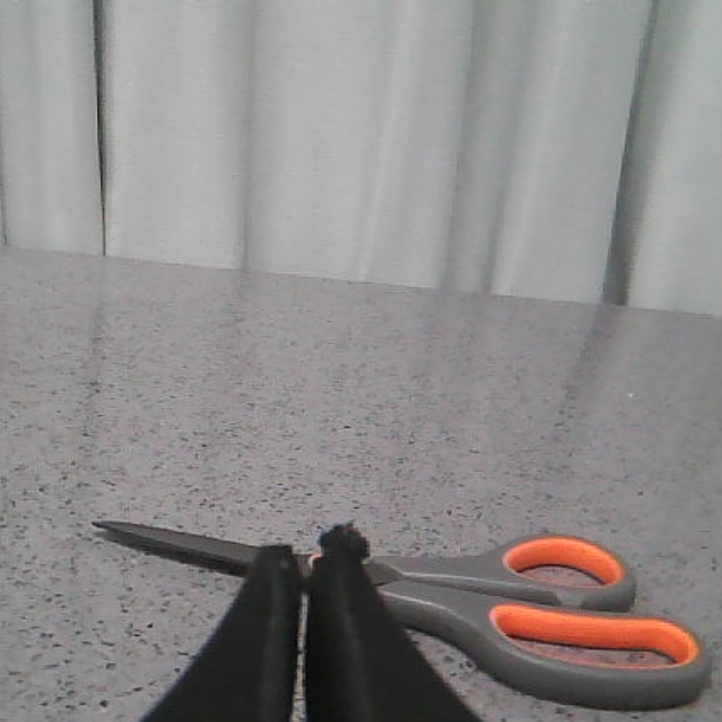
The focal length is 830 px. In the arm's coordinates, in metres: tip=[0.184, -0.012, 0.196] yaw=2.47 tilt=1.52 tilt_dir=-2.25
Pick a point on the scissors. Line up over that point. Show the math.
Scissors: at (487, 603)
Going straight down, the gripper lands: below the picture
Gap right in the picture ≈ 0.071 m
Gap up in the picture ≈ 0.119 m
Picture right, in the arm's axes = (cos(yaw), sin(yaw)) = (cos(2.47), sin(2.47)) = (-0.783, 0.622)
Picture up, in the arm's axes = (-sin(yaw), cos(yaw)) = (-0.622, -0.783)
Move = gap right · picture right + gap up · picture up = 0.071 · (-0.783, 0.622) + 0.119 · (-0.622, -0.783) = (-0.130, -0.049) m
New position = tip + move = (0.184, -0.012) + (-0.130, -0.049) = (0.054, -0.061) m
Length of the move = √((-0.130)² + (-0.049)²) = 0.139 m
Already lined up (within 0.02 m)? 0.139 ≥ 0.02, so no
